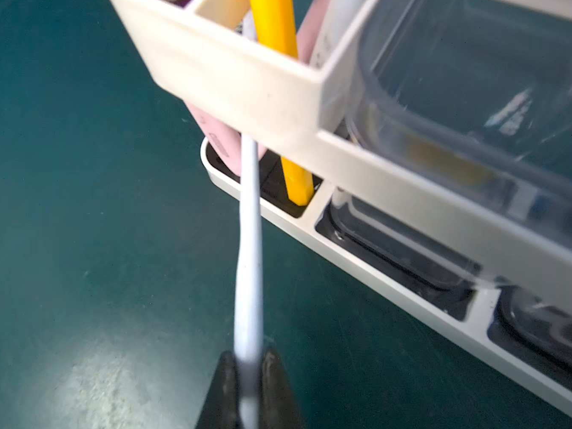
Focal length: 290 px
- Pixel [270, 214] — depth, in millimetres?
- 150 millimetres
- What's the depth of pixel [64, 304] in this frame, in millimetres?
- 145 millimetres
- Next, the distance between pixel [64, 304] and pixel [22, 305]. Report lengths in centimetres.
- 2.6 centimetres
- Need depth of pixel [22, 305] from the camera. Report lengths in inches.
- 5.7 inches
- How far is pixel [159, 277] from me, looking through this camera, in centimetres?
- 15.1 centimetres
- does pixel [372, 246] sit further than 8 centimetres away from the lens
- yes
